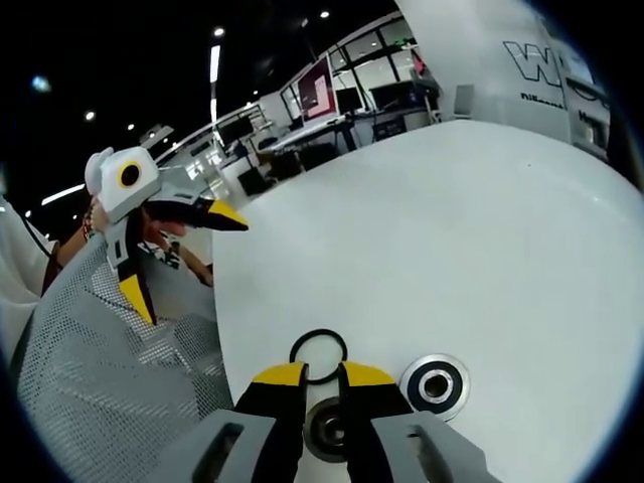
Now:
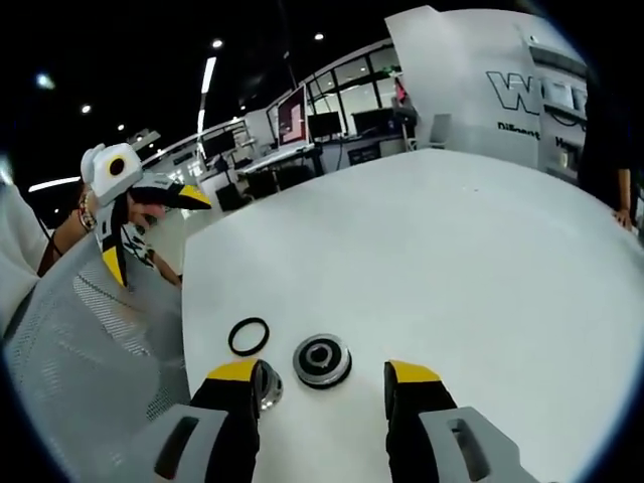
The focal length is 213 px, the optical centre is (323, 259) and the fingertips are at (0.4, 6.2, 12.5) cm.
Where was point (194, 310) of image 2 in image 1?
[231, 315]
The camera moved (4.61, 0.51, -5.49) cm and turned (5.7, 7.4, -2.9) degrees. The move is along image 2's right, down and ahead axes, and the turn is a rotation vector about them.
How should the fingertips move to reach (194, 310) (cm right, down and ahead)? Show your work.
In image 1: (231, 315)
Lens distortion: too large to triangulate
Depth by eye ≈ 24.2 cm
Right of the camera ≈ -17.3 cm
Down from the camera ≈ 6.9 cm
Offset = (right, down, depth) - fingertips = (-17.3, 6.9, 24.2) - (0.4, 6.2, 12.5) = (-17.7, 0.7, 11.7) cm
Is that point where the fingertips would close? no
